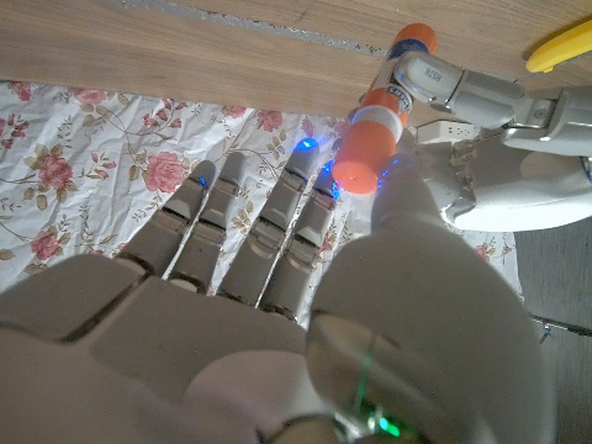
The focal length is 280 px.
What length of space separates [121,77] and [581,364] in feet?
7.578

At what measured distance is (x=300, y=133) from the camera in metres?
0.680

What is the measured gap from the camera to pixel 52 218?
18.09 inches

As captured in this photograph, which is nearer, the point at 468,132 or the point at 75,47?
the point at 75,47

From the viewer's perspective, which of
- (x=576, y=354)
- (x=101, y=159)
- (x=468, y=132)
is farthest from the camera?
(x=576, y=354)

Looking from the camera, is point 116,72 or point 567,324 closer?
point 116,72

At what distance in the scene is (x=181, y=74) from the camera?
1.514 ft

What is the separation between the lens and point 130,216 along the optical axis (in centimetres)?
51.5

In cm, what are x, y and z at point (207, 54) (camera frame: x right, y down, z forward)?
(-13.6, -23.4, 41.3)

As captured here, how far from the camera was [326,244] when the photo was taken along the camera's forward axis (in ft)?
2.255

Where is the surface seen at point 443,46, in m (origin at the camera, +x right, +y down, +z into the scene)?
(0.217, -0.244, 0.458)

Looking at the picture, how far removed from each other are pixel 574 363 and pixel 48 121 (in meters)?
2.405

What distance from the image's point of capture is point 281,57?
44.0cm

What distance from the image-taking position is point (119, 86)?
1.583ft

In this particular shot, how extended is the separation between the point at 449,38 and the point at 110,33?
47.4 cm

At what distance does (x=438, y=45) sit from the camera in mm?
453

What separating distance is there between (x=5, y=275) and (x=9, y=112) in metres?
0.268
